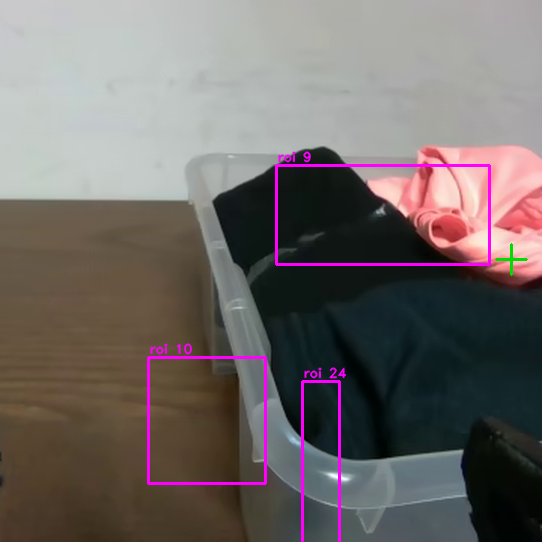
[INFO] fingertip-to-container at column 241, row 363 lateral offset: right: 8 mm
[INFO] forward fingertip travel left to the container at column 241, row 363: 73 mm
